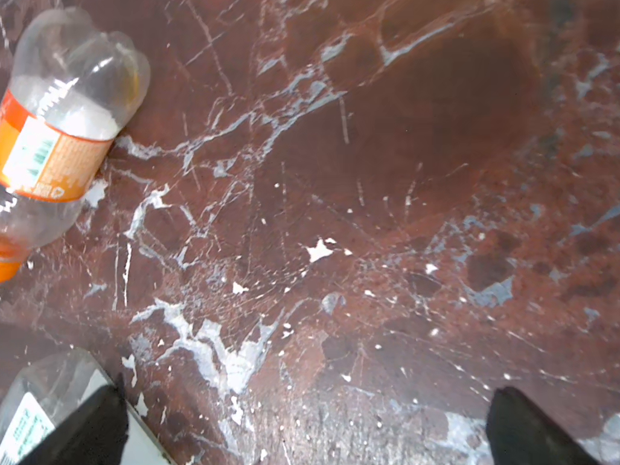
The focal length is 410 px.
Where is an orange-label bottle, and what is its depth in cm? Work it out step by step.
Pixel: (37, 160)
Edge pixels: (22, 194), (54, 127)
Size in pixels = sqrt((54 - 22)^2 + (194 - 127)^2) = 74 px
True size: about 3.9 cm
Depth = focal length * true size / size in pixels = 410 * 3.9 / 74 = 21.6 cm
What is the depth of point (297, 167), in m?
0.20
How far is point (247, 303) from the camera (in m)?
0.21
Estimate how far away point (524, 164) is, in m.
0.16
